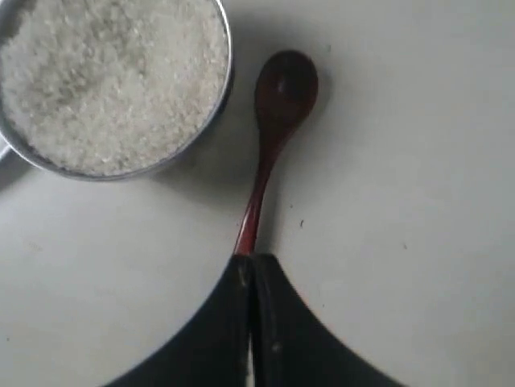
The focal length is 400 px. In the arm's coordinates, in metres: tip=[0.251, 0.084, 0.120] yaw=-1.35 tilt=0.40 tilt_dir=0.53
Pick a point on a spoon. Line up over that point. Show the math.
Spoon: pixel (286, 86)
Spot straight below the gripper: (278, 232)
Error right in the image ≈ 0.004 m
Error up in the image ≈ 0.091 m
Image right, in the arm's axes = (cos(yaw), sin(yaw)) = (cos(-1.35), sin(-1.35)) = (0.219, -0.976)
Image up, in the arm's axes = (-sin(yaw), cos(yaw)) = (0.976, 0.219)
Move = error right * image right + error up * image up = 0.004 * (0.219, -0.976) + 0.091 * (0.976, 0.219) = (0.090, 0.016) m
Target = tip + move = (0.251, 0.084) + (0.090, 0.016) = (0.341, 0.100) m
Length of the move = sqrt(0.090^2 + 0.016^2) = 0.091 m
Already lined up (within 0.02 m)? 0.091 >= 0.02, so no
